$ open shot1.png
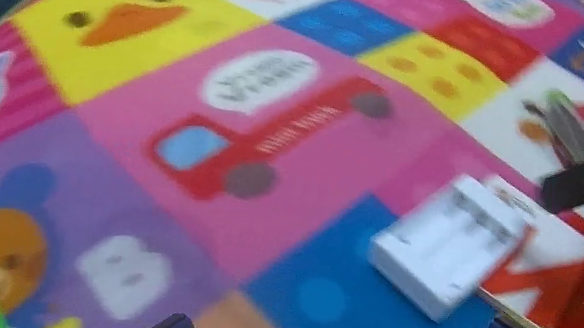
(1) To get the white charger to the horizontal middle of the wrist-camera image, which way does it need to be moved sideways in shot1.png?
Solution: left
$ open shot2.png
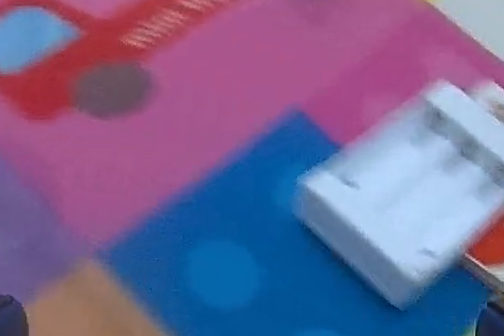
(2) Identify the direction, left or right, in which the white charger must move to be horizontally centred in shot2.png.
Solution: left
